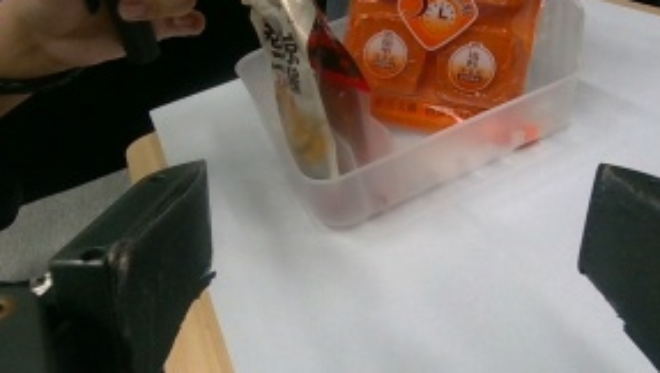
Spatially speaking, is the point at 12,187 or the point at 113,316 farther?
the point at 12,187

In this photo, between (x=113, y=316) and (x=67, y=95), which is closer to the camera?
(x=113, y=316)

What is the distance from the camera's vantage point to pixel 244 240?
365 millimetres

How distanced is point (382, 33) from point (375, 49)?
14mm

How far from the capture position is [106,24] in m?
0.343

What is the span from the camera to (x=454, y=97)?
1.277ft

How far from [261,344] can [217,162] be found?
8.24 inches

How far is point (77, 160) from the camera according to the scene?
1.500m

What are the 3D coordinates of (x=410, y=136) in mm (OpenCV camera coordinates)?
(67, -41, 414)

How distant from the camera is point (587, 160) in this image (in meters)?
0.349

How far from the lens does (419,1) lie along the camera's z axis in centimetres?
37.8

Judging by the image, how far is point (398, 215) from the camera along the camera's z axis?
0.348 meters

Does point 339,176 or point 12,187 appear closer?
point 339,176

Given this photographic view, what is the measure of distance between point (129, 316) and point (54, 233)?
5.595 ft

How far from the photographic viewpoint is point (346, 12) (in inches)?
15.98

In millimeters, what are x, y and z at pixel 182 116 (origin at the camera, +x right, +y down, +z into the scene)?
(-159, -76, 546)

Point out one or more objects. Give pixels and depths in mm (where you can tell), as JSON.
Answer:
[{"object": "clear plastic bin", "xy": [458, 153]}, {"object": "white spouted pouch", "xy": [297, 67], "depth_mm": 295}]

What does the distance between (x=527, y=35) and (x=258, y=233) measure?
25.0 cm
